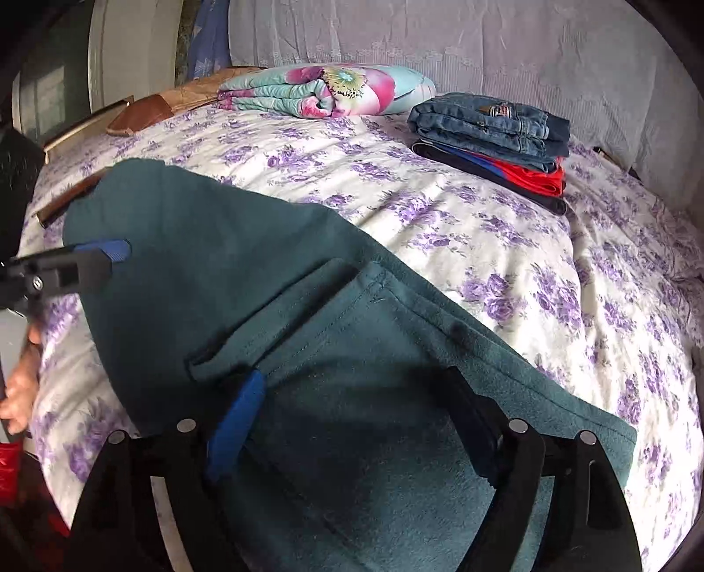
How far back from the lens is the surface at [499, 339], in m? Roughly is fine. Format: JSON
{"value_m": 0.13}

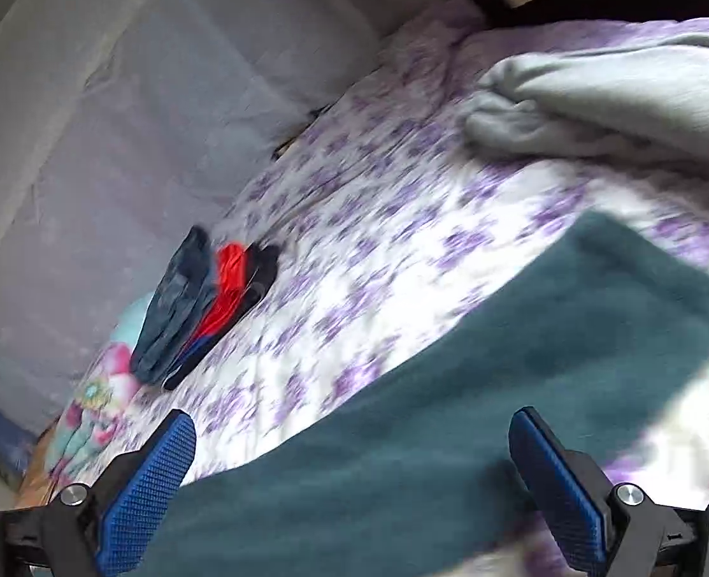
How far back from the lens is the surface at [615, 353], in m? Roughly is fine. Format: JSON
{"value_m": 0.11}

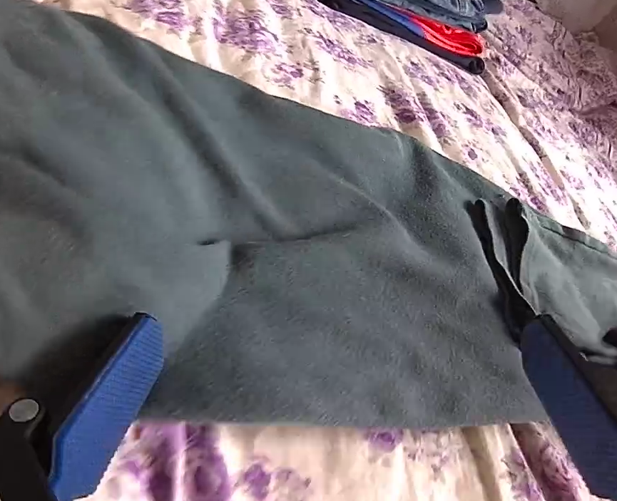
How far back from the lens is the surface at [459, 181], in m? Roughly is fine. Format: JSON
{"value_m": 0.26}

